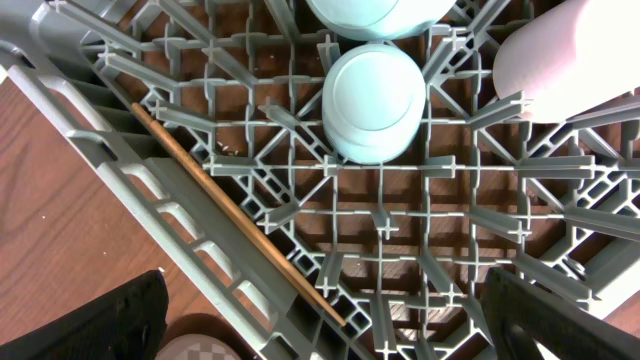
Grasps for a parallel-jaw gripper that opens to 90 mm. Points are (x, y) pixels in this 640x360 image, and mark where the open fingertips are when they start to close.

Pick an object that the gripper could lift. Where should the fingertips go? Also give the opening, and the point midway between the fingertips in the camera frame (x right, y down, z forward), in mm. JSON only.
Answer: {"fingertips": [[383, 196], [384, 238]], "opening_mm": 30, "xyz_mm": [47, 27, 228]}

